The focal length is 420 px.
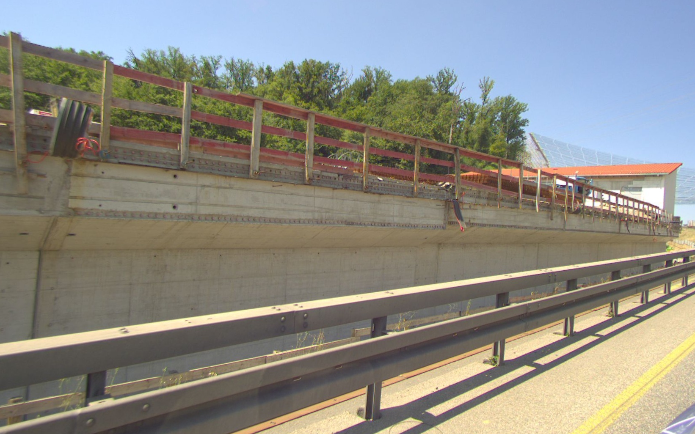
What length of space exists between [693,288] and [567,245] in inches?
513

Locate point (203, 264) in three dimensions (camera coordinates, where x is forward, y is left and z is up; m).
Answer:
(8.58, 2.96, -0.94)

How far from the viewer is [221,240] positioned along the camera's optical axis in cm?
853

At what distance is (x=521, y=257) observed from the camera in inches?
754

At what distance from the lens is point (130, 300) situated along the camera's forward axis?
7628 mm

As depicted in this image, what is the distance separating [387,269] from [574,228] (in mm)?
12684

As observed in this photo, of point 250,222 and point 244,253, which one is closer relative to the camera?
point 250,222

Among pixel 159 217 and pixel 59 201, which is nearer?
pixel 59 201

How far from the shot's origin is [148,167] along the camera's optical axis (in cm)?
687

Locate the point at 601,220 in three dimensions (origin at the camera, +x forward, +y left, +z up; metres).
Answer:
(23.58, -14.06, -0.20)

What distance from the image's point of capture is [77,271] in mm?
7058

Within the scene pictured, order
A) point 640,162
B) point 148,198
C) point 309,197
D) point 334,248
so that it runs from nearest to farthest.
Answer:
point 148,198 < point 309,197 < point 334,248 < point 640,162

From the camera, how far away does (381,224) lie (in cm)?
1081

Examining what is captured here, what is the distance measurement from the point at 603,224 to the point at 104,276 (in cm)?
2483

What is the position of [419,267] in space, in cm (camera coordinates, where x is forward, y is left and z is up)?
(1383, -237, -161)

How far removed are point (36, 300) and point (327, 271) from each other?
6183 mm

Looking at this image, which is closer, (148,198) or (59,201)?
(59,201)

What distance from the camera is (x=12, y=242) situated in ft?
20.5

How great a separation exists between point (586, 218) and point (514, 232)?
7.14m

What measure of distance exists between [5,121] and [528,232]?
57.4 feet

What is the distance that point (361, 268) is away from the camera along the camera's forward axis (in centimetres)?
1176

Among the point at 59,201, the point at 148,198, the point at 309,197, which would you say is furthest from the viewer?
the point at 309,197

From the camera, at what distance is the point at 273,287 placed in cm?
977
